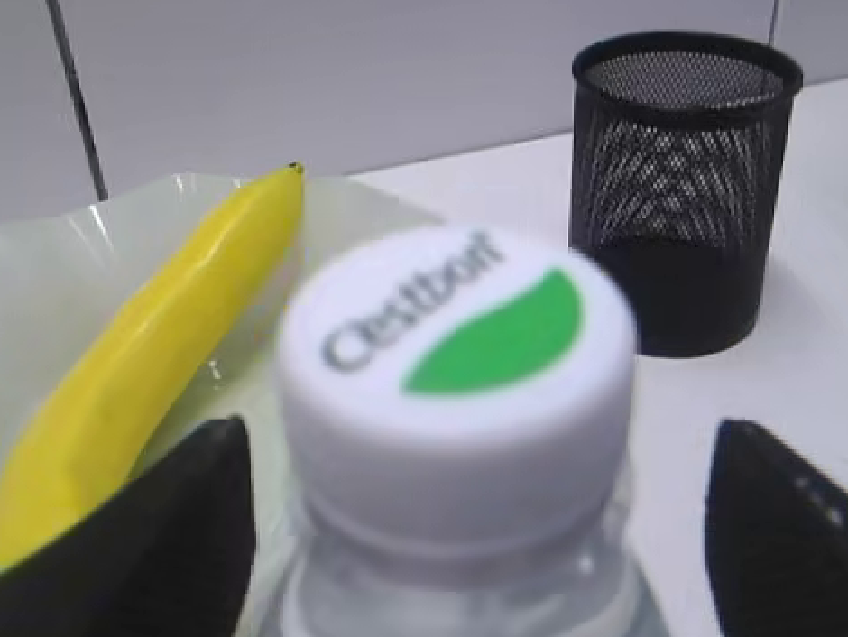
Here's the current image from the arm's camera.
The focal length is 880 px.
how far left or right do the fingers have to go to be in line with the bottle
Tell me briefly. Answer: 0.2 cm to the left, approximately.
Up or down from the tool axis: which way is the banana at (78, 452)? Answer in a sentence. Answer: Shift down.
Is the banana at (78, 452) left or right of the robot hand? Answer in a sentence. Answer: For the banana, it's left.
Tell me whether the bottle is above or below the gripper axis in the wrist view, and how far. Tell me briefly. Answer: 3.7 cm up in the tool frame.
